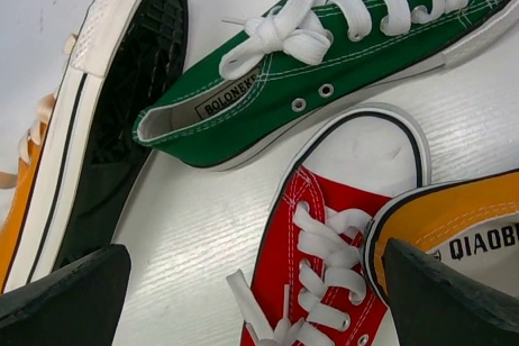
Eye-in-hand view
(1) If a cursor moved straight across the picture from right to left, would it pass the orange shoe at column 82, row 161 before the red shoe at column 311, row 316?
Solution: No.
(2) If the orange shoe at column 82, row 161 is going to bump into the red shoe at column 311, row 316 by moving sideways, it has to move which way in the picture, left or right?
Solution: Right.
